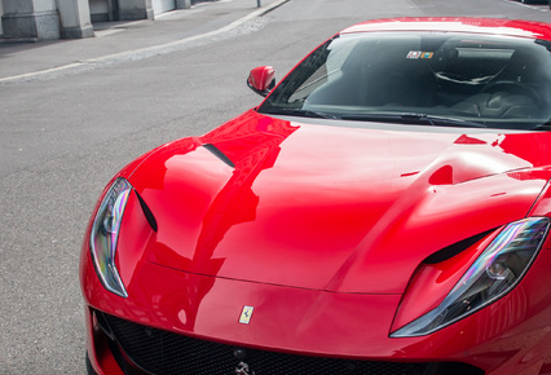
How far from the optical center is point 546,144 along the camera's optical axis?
3.78 m

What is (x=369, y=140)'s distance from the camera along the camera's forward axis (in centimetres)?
394

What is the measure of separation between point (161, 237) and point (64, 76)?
13296 mm

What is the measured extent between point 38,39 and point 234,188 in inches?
821

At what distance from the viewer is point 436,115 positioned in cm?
423

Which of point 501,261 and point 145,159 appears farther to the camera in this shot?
point 145,159

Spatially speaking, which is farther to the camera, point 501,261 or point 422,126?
point 422,126

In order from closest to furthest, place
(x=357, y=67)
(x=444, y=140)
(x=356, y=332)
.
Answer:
(x=356, y=332) → (x=444, y=140) → (x=357, y=67)

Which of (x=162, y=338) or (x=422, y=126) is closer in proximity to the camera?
(x=162, y=338)

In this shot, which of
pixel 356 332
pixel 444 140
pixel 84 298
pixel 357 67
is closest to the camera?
pixel 356 332

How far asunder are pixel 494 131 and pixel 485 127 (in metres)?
0.07

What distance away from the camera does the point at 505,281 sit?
9.29 feet

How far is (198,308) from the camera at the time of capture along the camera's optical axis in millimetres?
2919

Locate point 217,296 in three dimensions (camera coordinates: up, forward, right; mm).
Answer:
(-369, 2929, -194)

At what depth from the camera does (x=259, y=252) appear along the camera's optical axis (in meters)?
3.06

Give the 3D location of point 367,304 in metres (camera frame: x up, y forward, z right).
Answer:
(-0.38, 2.80, 0.30)

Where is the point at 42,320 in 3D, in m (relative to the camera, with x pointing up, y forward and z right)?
(-0.67, 4.42, -1.18)

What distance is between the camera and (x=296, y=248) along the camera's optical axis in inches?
120

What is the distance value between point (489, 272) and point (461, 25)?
2.44 m

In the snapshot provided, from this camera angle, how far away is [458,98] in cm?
433

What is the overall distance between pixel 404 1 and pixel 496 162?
30.5m

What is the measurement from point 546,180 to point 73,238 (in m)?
3.43

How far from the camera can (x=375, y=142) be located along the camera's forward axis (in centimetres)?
390
